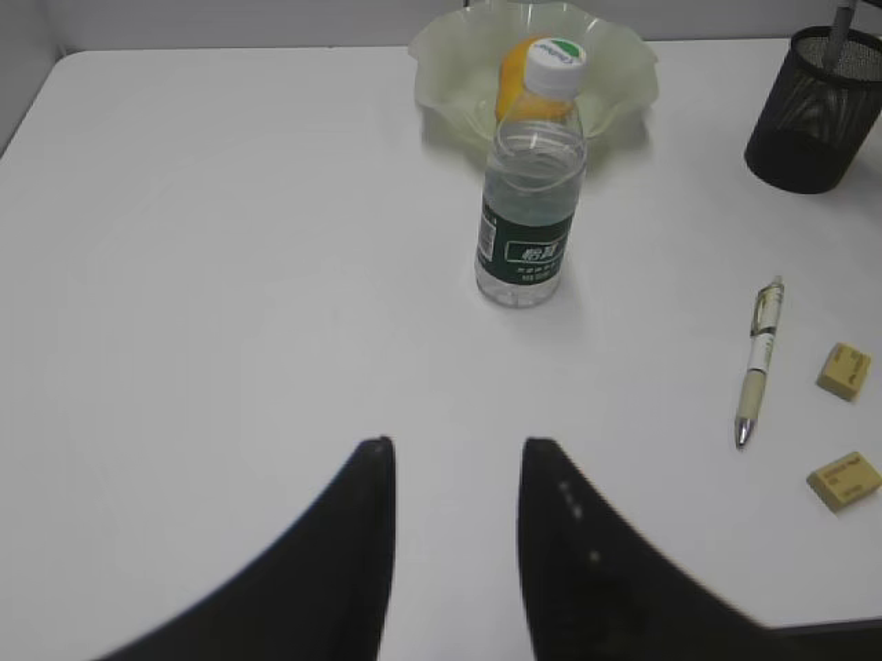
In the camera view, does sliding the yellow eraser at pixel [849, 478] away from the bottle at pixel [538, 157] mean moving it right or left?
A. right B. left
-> A
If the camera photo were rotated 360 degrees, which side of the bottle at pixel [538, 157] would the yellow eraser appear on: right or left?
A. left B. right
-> B
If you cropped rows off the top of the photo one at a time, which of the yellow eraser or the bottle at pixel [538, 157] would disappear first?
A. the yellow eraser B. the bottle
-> B
